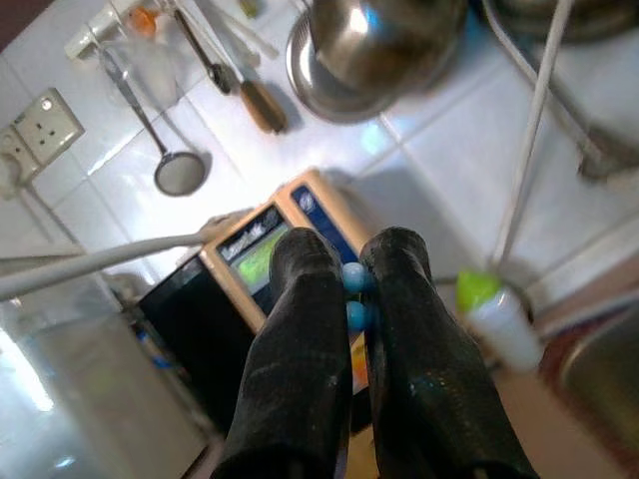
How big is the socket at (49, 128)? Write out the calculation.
Physical size ≈ 8.5 cm
Edges: (32, 104), (64, 150)
Size in pixels = √((64 - 32)² + (150 - 104)²) = 56 px
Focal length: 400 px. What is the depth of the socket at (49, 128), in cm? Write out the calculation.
Distance from the camera = focal length × physical size / size in pixels = 400 × 8.5 / 56 = 60.7 cm
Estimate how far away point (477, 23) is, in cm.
49.2
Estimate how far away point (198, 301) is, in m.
0.39
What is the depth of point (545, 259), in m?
0.49
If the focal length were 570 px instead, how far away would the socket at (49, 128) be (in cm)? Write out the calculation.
Distance from the camera = focal length × physical size / size in pixels = 570 × 8.5 / 56 = 86.5 cm
